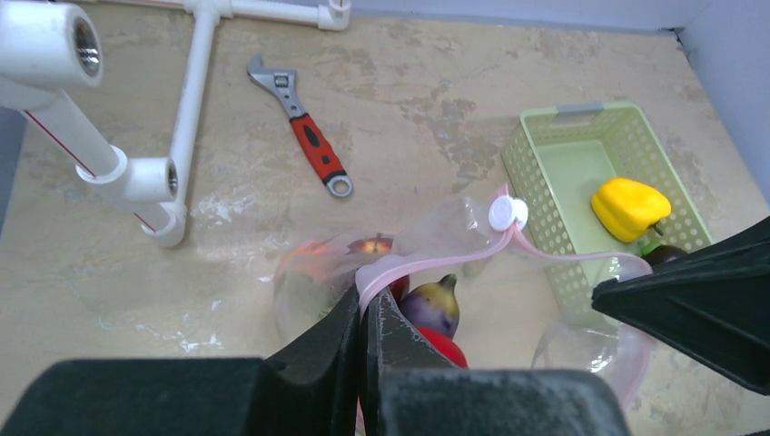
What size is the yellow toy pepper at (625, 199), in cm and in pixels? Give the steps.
Physical size ≈ 8.5 cm
Edges: (610, 179), (648, 229)
Size in pixels = √((648 - 610)² + (229 - 179)²) = 63 px
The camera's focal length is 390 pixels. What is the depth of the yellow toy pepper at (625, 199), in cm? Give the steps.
Distance from the camera = focal length · physical size / size in pixels = 390 · 8.5 / 63 = 52.6 cm
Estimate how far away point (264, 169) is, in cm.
50.9
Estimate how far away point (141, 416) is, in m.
0.03
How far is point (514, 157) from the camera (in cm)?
55.3
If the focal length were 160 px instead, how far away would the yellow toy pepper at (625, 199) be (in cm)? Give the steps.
Distance from the camera = focal length · physical size / size in pixels = 160 · 8.5 / 63 = 21.6 cm
